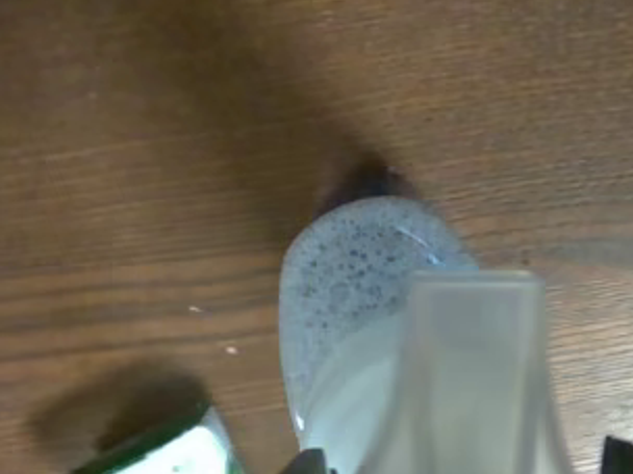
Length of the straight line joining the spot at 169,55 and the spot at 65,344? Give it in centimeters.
10.2 cm or so.

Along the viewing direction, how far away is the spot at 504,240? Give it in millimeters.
About 223 mm from the camera.

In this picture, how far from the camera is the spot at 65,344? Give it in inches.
9.6 in.

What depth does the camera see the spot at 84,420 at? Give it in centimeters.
24.8 cm, roughly.

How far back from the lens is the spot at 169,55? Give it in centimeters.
22.6 cm or so.

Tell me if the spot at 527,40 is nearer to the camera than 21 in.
Yes

